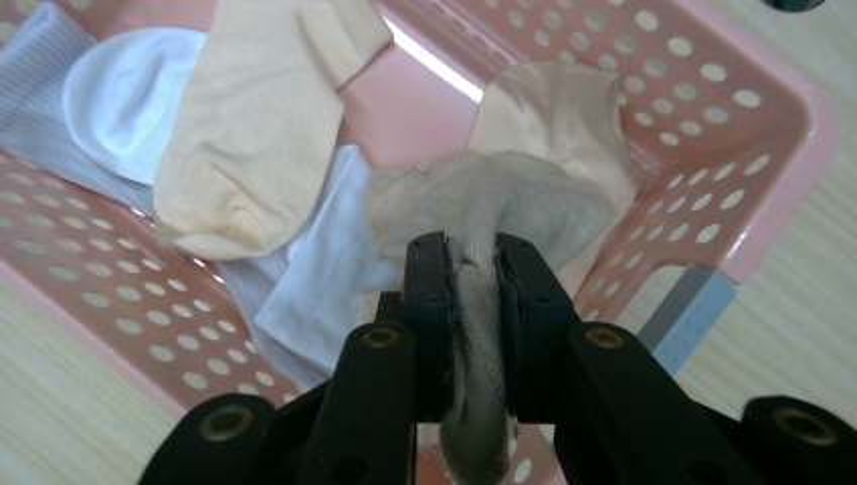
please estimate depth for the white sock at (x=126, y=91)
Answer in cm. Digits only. 21.1
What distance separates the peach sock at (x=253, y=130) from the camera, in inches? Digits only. 8.0
